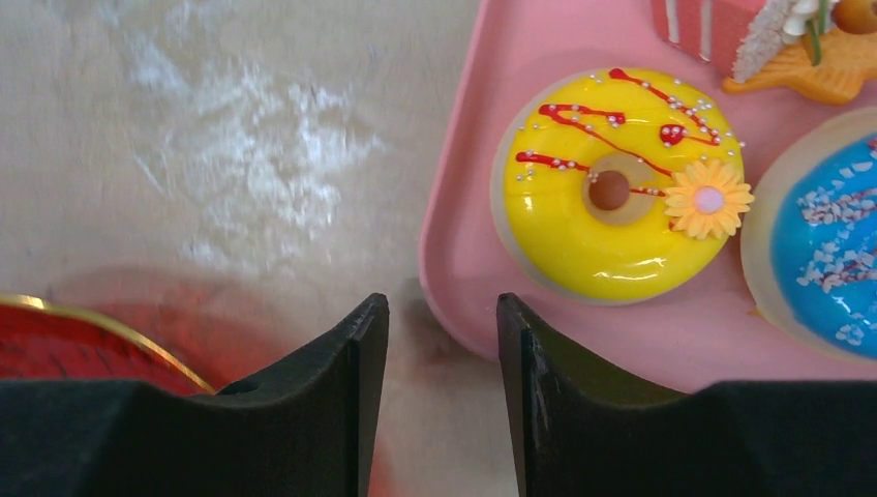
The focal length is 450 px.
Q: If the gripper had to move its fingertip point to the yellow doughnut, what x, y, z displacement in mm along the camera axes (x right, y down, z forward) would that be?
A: (47, -49, -33)
